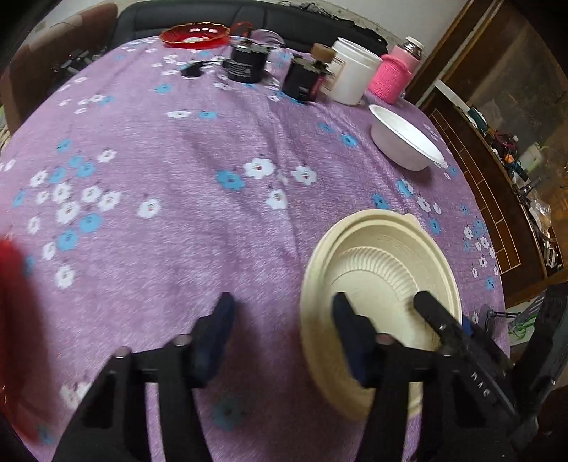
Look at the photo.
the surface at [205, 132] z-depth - 18.9 centimeters
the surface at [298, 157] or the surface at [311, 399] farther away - the surface at [298, 157]
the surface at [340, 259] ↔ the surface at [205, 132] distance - 17.4 centimeters
